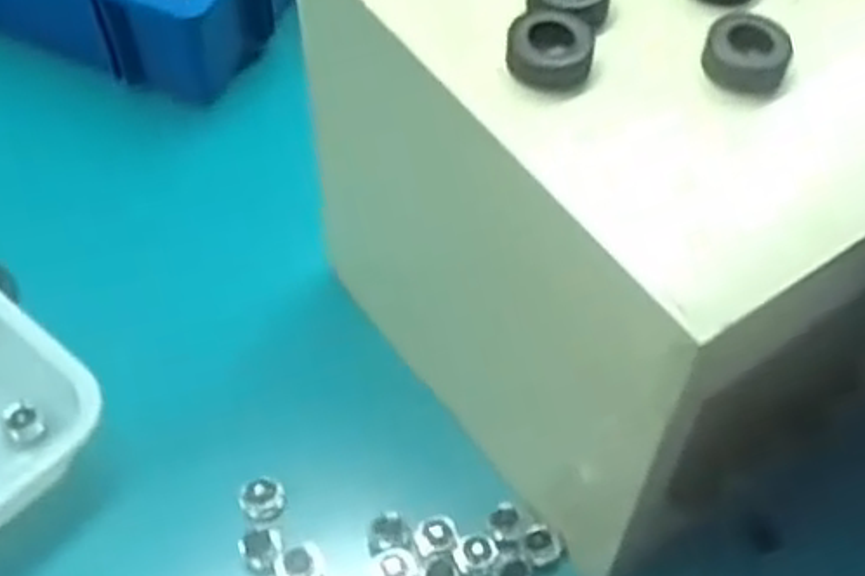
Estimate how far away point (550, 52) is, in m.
0.464
